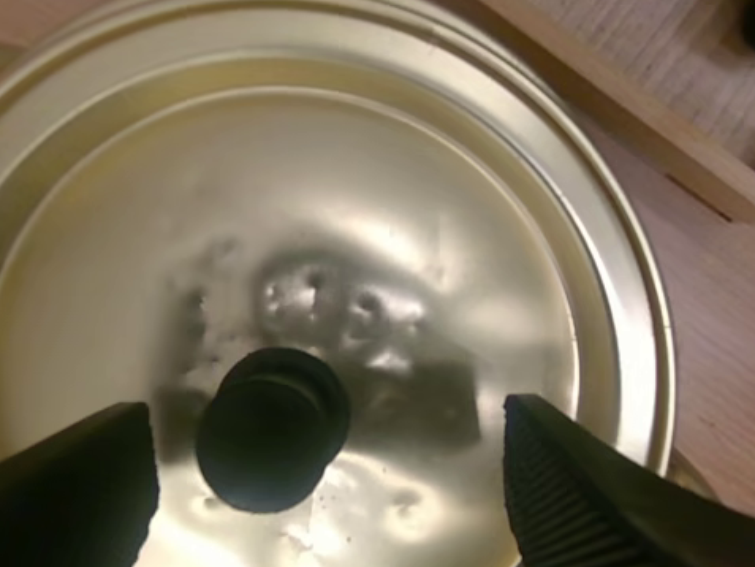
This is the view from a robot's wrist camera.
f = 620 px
Input: The black knob @ (274, 425): how wide?
Output: 0.9 inches
Input: From where this photo was taken, how far away is the black knob @ (274, 425)?
Output: 4.3 inches
